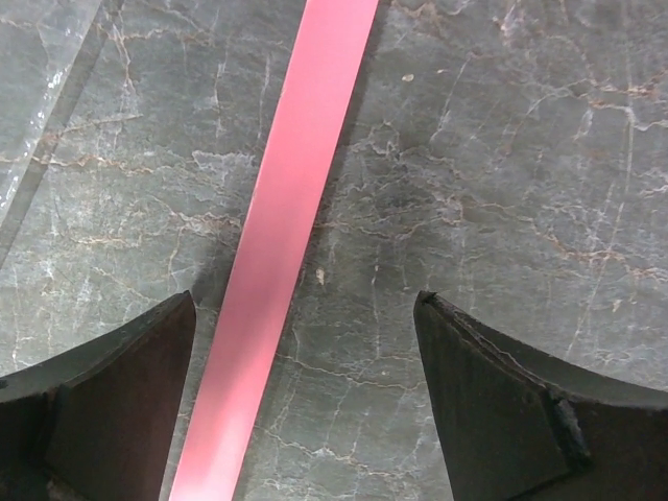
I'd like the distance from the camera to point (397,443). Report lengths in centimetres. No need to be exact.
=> Approximately 18 centimetres.
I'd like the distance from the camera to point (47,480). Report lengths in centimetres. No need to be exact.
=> Approximately 6 centimetres.
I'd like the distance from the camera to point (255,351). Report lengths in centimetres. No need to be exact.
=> Approximately 16 centimetres.
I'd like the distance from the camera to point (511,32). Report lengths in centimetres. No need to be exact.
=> Approximately 16 centimetres.
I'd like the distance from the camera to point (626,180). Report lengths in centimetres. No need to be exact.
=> Approximately 18 centimetres.
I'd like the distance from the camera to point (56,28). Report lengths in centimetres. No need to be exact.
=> Approximately 13 centimetres.
